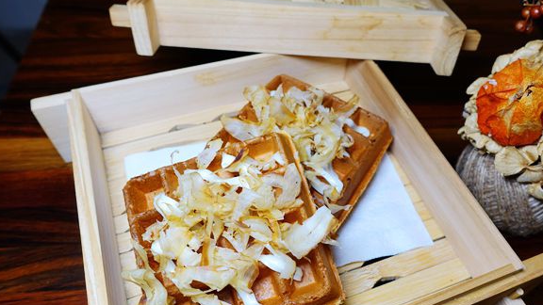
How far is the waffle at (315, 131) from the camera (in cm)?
31.7
